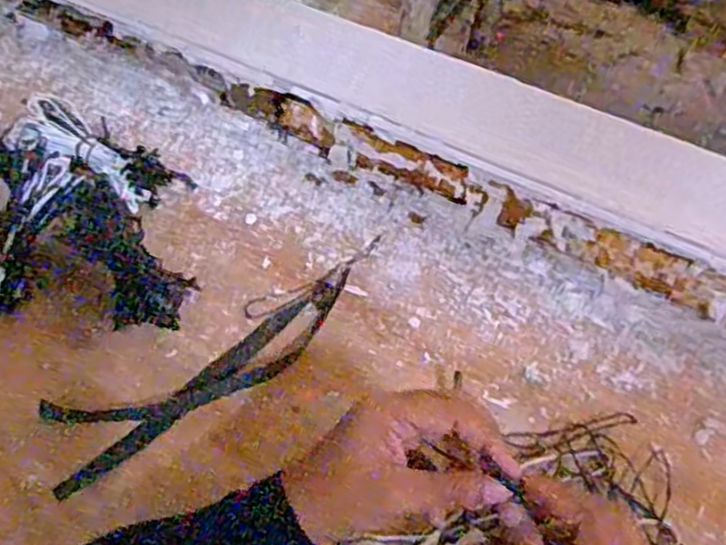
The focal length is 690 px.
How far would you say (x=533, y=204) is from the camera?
0.581 meters

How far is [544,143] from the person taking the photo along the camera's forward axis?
0.595m

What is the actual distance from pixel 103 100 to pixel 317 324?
0.332m

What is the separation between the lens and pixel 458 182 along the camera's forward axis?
0.598 meters

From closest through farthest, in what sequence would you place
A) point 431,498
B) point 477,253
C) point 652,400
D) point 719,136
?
point 431,498 < point 652,400 < point 477,253 < point 719,136

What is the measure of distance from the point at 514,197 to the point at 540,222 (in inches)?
1.15

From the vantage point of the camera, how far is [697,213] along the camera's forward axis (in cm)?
56.5

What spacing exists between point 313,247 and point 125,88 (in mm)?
273

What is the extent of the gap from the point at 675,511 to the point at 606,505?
48mm

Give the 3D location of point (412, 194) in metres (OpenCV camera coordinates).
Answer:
(0.042, -0.067, 0.617)

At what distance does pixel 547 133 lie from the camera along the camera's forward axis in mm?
598

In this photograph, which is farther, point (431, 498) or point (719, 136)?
point (719, 136)

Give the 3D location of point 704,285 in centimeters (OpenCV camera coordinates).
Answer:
(25.7, 1.2, 55.2)

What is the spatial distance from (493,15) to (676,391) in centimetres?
163.4

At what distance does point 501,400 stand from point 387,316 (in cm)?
10.5

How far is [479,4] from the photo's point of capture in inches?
75.66

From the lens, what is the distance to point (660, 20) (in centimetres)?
207.0

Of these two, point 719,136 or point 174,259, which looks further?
point 719,136

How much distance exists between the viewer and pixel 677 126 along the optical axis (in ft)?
6.949

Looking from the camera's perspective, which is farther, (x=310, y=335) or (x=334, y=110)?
(x=334, y=110)

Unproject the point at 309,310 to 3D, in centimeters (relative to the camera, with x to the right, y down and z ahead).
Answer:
(-4.2, 3.0, 53.2)

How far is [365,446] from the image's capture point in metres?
0.467

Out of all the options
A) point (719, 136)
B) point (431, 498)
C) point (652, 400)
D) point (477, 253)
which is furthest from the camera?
point (719, 136)
